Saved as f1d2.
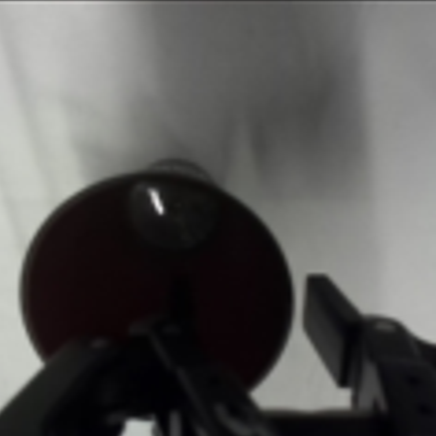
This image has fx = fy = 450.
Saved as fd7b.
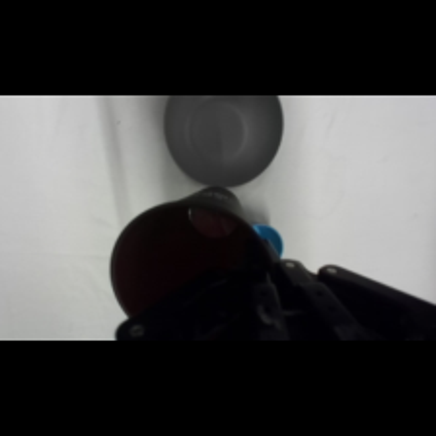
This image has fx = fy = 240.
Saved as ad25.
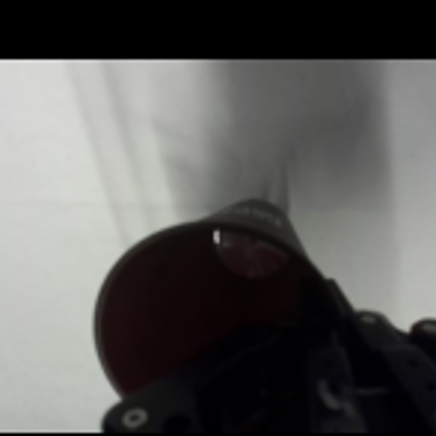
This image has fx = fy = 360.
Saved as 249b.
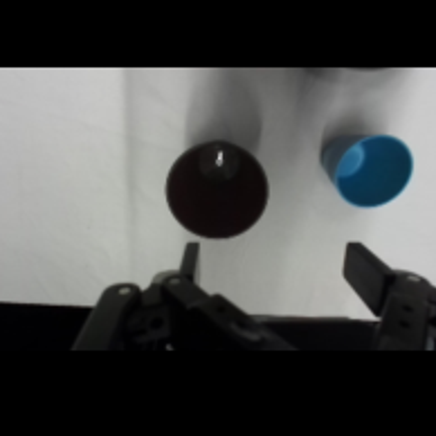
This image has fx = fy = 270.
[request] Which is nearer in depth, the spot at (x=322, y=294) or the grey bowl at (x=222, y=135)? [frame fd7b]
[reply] The spot at (x=322, y=294)
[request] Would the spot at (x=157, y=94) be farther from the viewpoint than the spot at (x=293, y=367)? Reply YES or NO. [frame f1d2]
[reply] NO
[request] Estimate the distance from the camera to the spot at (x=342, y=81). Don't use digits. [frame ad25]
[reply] Ten inches
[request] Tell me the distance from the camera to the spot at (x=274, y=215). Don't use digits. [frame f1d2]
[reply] Eleven inches
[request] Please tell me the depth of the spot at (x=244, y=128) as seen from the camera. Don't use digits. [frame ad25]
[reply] Eleven inches
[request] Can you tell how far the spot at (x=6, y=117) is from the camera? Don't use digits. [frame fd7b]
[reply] Fourteen inches
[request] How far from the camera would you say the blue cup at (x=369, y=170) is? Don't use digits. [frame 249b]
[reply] Thirteen inches
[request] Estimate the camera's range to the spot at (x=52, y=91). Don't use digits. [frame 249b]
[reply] Thirteen inches
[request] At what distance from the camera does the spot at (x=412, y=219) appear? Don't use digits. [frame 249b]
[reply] Fifteen inches
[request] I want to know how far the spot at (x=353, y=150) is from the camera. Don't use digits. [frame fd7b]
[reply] Seventeen inches
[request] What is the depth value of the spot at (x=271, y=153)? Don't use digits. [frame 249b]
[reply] Fourteen inches
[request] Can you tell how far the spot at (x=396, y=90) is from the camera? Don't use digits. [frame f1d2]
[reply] Ten inches
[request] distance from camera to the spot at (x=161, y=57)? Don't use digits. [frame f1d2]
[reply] Ten inches
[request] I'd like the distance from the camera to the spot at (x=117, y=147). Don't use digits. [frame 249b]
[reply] Fourteen inches
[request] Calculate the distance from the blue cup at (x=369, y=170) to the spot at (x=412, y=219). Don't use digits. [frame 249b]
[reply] Five inches
